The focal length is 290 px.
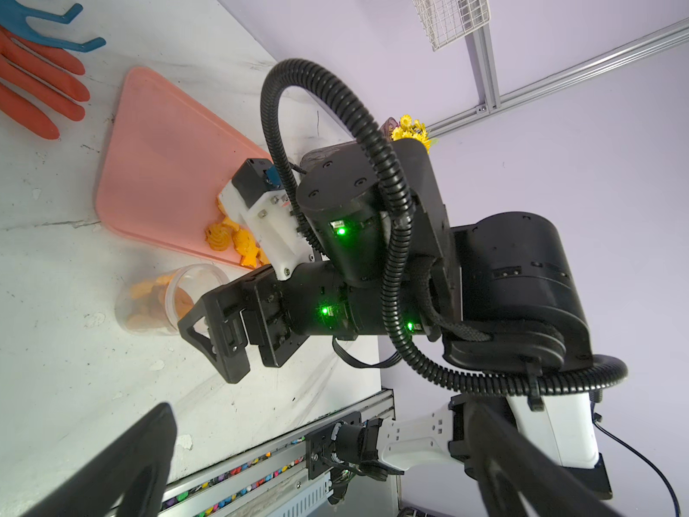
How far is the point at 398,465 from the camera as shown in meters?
0.501

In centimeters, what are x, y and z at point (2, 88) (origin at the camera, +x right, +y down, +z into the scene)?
(-31.0, -14.5, 23.9)

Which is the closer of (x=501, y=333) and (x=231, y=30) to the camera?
(x=501, y=333)

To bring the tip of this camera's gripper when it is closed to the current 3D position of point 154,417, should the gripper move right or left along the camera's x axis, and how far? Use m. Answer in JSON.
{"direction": "left", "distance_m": 0.048}

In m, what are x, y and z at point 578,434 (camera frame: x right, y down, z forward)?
(0.185, 0.131, 0.245)

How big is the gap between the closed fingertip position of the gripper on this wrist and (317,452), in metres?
0.545

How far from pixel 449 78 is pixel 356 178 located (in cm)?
76.8

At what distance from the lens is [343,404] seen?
2.187ft

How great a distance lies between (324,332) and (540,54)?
85.6 centimetres

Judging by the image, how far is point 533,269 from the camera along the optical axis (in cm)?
16.8

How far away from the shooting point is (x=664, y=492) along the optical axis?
23.38 inches

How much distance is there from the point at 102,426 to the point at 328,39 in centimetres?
72.5

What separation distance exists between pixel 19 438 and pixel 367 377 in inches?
26.02

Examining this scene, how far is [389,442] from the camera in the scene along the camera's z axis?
51.5 centimetres

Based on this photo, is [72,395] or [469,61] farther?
[469,61]

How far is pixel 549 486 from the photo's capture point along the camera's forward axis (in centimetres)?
6.9

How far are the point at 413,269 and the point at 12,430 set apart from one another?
354 mm

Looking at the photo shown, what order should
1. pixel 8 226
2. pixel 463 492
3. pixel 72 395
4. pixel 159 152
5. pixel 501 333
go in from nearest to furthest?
pixel 501 333, pixel 8 226, pixel 72 395, pixel 159 152, pixel 463 492

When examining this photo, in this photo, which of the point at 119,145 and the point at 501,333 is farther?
the point at 119,145

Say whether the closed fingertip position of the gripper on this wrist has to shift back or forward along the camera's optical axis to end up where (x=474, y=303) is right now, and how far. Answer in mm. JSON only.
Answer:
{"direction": "forward", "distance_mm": 79}

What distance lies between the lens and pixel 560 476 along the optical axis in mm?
70

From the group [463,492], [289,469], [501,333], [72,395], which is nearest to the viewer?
[501,333]

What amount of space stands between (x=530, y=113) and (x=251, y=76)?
28.54 inches

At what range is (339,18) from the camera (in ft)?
1.912

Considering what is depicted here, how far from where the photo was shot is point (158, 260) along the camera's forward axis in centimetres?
35.4

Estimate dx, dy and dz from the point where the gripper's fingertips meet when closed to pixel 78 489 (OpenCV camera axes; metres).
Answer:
(-0.050, -0.004, -0.038)

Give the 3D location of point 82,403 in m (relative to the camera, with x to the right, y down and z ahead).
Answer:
(-0.260, 0.134, 0.272)
